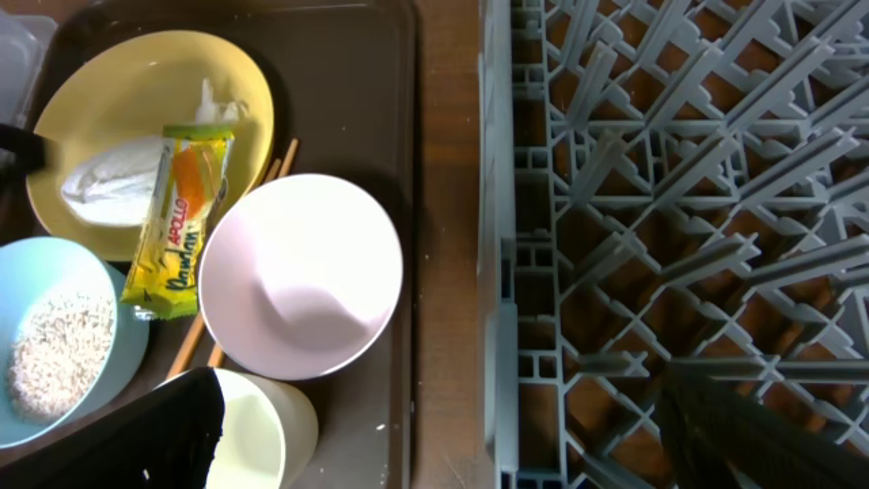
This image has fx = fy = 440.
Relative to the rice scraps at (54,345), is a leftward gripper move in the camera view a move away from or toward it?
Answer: toward
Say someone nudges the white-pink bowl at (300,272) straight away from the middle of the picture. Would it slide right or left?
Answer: left
